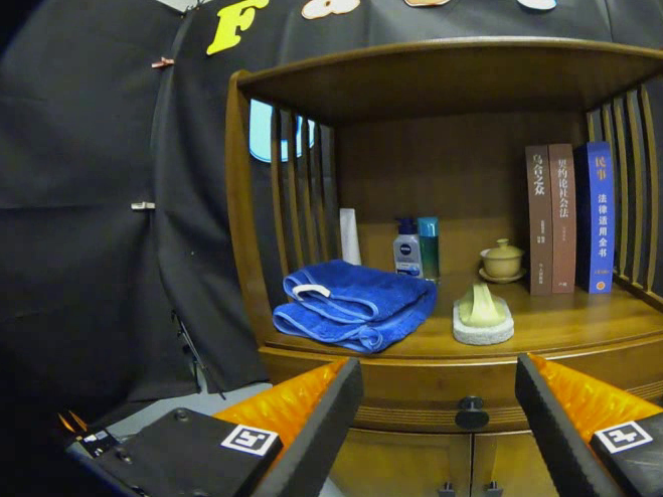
In the depth comparison of point (520,430) and point (361,180), the closer one is point (520,430).
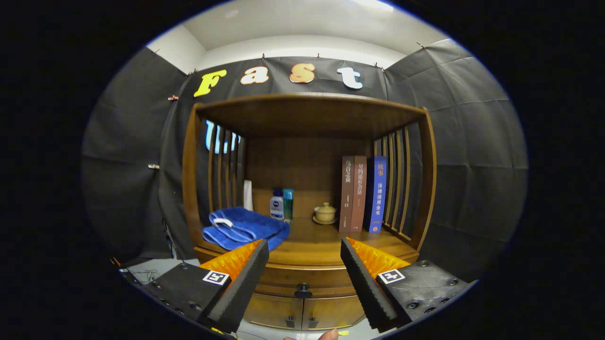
In the depth comparison of point (396,131) and point (191,208), the closer one is point (191,208).
